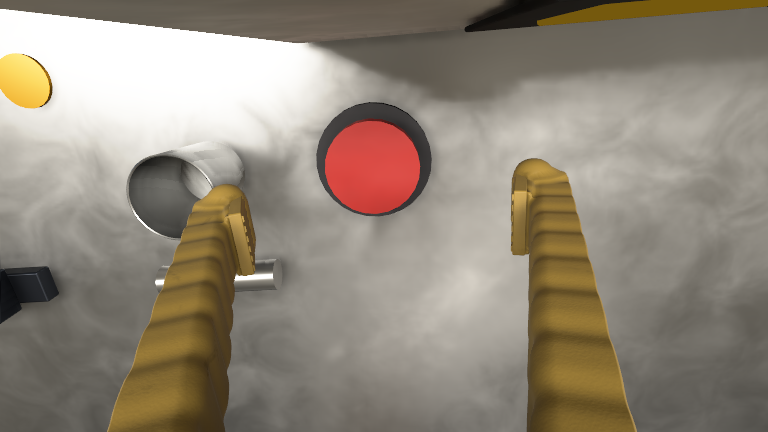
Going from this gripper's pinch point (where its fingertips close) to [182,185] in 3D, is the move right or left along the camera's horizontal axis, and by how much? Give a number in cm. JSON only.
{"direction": "left", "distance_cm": 15.8}

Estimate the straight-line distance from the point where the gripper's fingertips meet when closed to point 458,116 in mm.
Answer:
126

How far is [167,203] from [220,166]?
54 millimetres

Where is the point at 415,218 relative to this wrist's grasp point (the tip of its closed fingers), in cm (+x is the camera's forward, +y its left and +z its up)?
(11.8, -2.8, -0.8)

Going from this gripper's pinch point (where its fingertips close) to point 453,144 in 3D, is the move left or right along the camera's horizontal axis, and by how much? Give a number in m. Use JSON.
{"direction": "right", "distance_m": 0.056}

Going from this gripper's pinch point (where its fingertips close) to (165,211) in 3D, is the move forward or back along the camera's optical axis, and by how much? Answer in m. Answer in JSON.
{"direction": "forward", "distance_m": 0.071}

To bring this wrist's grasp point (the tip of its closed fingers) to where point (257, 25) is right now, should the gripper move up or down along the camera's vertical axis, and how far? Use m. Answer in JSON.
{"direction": "up", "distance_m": 0.061}

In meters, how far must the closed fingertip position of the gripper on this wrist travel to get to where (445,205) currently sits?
0.125

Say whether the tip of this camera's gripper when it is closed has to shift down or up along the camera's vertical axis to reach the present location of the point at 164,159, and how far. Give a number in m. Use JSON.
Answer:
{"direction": "up", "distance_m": 0.035}

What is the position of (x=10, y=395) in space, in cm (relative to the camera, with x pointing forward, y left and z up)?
(43.5, 38.6, -18.5)

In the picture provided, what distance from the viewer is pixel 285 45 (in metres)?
0.306

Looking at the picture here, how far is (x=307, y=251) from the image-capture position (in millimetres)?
365

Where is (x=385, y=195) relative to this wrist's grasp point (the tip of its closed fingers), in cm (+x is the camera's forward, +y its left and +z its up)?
(8.2, -0.3, 1.0)

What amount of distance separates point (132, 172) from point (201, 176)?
0.066 meters

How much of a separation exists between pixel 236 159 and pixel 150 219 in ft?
0.248

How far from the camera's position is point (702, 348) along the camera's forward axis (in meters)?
0.389

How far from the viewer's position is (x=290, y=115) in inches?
12.76

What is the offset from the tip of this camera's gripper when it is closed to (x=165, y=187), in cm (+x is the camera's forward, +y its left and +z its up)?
(8.1, 16.1, 1.6)

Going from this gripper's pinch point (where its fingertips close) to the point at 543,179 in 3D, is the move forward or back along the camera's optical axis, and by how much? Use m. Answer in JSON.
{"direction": "back", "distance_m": 0.032}

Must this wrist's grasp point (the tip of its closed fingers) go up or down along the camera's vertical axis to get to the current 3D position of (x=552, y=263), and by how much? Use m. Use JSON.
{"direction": "down", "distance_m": 0.020}
